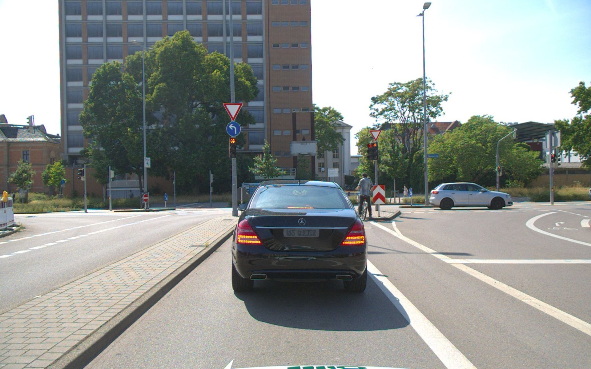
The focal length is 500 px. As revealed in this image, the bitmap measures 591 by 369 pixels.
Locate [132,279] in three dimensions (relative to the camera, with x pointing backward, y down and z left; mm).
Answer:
(-7125, 1343, 2413)

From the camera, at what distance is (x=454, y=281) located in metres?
7.79

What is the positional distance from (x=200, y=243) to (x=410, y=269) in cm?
486

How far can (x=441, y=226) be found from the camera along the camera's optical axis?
57.0 feet

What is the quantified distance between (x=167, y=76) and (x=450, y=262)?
5427 cm

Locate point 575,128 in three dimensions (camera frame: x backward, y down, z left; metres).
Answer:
(-55.54, -5.68, -30.71)

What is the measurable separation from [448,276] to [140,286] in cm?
486

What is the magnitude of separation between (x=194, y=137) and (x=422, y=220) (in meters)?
42.7

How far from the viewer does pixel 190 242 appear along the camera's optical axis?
11.5 meters

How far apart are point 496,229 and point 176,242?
1050 cm

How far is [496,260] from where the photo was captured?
32.5ft

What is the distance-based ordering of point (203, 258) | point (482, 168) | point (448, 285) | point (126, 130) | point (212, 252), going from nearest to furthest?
point (448, 285) → point (203, 258) → point (212, 252) → point (482, 168) → point (126, 130)

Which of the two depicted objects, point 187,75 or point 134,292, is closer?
point 134,292

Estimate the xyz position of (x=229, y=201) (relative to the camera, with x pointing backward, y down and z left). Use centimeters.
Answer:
(-5622, 218, 806)

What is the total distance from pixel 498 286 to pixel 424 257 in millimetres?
2899

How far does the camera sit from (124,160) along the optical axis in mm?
58310

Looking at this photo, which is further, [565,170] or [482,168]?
[565,170]

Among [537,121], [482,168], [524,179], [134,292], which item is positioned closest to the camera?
[134,292]

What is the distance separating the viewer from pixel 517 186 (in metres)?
57.7

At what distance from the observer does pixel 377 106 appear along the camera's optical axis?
7645cm

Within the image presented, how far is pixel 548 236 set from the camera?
565 inches

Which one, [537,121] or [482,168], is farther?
[537,121]

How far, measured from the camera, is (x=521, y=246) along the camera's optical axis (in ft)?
39.5
